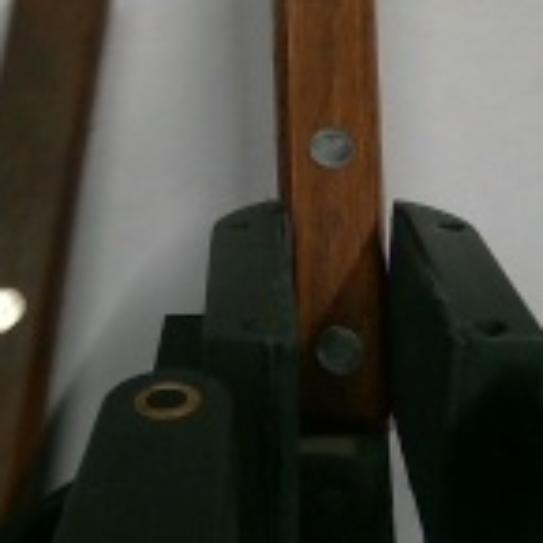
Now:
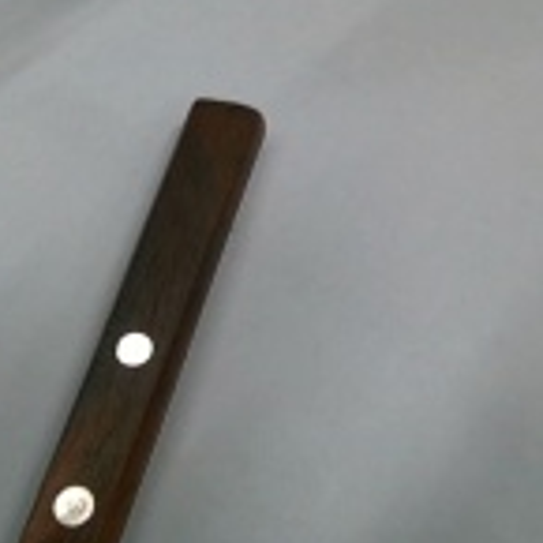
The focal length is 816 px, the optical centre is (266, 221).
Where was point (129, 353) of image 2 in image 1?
out of view
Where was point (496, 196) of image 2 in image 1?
[398, 32]
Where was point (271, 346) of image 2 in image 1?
[165, 265]
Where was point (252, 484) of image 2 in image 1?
hidden
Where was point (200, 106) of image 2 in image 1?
out of view
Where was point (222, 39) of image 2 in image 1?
out of view
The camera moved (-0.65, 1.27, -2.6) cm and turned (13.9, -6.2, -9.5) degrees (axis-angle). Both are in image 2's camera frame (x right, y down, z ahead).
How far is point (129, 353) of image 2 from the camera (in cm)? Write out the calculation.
Match in image 1: out of view, so can't triangulate
Depth ≈ 13.5 cm
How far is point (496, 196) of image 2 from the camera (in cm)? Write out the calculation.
Match in image 1: (398, 32)
Lens distortion: small
Corrected for the turn = (398, 32) rotated by (-13.9, 6.2, 9.5) degrees = (500, 262)
Disparity in y = 262 - 196 = 66 px
Pixels from centre = 262 - 221 = 41 px
Depth = (focal length · move down - pixels from centre · move ahead) / disparity = (816 · 1.27 - 41 · (-2.6)) / 66 = (1036.32 - (-106.6)) / 66 = 1142.92 / 66 = 17.3 cm
